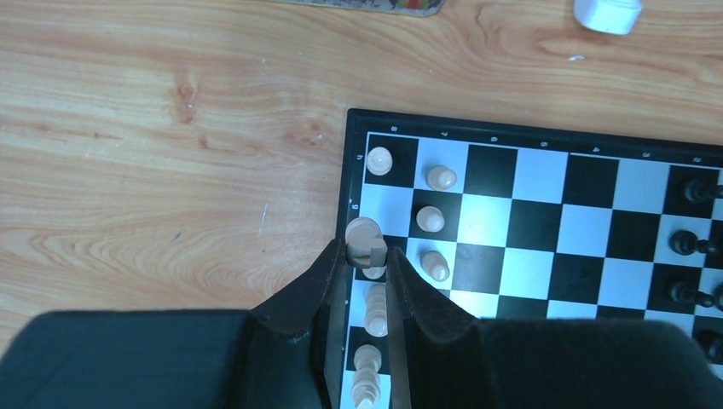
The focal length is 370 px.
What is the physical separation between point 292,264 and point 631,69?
0.264 meters

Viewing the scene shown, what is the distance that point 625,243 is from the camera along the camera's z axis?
0.768ft

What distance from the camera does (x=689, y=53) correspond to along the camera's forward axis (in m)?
0.239

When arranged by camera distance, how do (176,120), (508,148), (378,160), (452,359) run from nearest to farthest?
1. (452,359)
2. (378,160)
3. (508,148)
4. (176,120)

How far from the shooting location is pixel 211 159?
254 mm

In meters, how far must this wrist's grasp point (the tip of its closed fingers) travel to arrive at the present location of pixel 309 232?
0.114

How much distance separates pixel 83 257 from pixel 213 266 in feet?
0.313

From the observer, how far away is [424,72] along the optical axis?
245 millimetres

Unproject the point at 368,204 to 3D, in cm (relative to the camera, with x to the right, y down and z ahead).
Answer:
(0.0, -0.3, 23.7)

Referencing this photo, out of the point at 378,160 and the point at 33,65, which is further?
the point at 33,65

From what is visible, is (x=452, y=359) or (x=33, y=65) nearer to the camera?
(x=452, y=359)

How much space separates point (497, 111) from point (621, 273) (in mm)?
133

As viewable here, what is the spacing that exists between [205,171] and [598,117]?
0.885 ft

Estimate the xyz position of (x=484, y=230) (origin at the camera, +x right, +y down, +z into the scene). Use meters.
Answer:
(0.075, 0.014, 0.236)

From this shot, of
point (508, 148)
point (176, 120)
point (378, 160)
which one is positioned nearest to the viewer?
point (378, 160)

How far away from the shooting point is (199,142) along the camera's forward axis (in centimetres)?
25.3

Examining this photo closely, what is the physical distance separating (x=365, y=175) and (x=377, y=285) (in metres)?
0.072

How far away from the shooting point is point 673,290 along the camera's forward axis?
0.760 ft

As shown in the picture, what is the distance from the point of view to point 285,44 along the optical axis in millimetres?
245

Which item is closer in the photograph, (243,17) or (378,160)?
(378,160)

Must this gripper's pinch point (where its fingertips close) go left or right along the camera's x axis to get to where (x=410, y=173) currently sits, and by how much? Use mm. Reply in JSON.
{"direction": "right", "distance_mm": 28}

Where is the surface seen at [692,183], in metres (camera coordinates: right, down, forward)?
(0.201, -0.015, 0.225)

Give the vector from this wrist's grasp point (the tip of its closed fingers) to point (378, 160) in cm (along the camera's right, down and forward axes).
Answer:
(0.7, -4.5, 6.0)

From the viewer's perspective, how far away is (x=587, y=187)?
23.2 centimetres

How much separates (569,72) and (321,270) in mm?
226

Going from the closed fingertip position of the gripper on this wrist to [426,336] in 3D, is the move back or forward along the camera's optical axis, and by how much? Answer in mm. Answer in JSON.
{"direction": "back", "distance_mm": 109}

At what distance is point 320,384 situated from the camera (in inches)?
2.41
